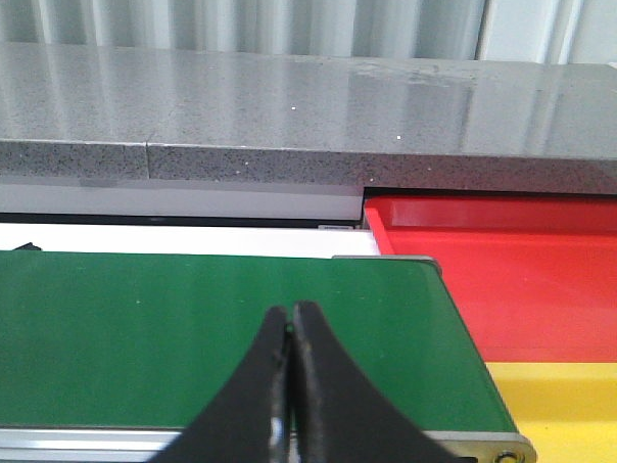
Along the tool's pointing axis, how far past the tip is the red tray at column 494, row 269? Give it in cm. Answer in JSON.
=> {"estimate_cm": 33.1}
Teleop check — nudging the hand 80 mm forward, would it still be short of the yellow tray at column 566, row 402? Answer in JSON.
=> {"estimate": true}
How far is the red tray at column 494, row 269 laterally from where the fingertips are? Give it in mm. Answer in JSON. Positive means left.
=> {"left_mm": -191}
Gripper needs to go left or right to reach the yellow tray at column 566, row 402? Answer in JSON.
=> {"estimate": "right"}
